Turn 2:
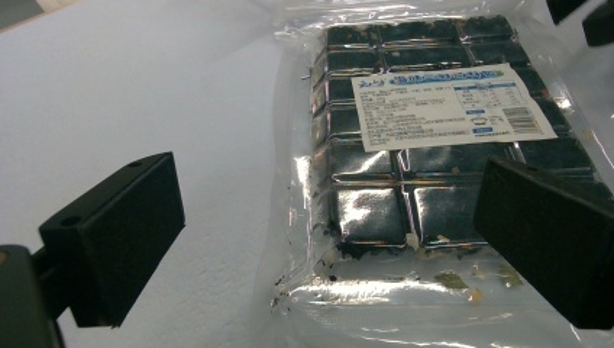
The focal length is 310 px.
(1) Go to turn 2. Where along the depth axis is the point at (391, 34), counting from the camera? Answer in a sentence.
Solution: The scene depth at the point at (391, 34) is 20.7 centimeters.
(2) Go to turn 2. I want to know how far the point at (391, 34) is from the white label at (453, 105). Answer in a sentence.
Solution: distance from the point at (391, 34) to the white label at (453, 105) is roughly 7.3 centimeters
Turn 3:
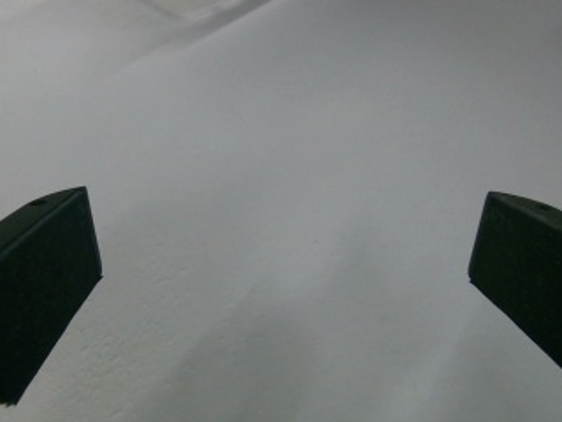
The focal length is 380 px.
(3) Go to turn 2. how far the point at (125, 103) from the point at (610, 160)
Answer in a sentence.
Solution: A string stretched from the point at (125, 103) to the point at (610, 160) would measure 29.7 centimeters.
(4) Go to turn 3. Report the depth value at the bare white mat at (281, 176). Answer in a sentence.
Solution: From where the picture was taken, the bare white mat at (281, 176) is about 18.3 centimeters away.
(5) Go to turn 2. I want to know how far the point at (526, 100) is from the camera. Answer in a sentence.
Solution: The estimated depth of the point at (526, 100) from the camera is 16.4 centimeters.
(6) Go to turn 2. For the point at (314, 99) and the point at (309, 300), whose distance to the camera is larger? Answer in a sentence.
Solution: Between the point at (314, 99) and the point at (309, 300), the object deeper in the scene is the point at (314, 99).
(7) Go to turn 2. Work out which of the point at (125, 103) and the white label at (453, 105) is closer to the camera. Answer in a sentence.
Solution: Checking the point at (125, 103) against the white label at (453, 105), the one with less depth is the white label at (453, 105).
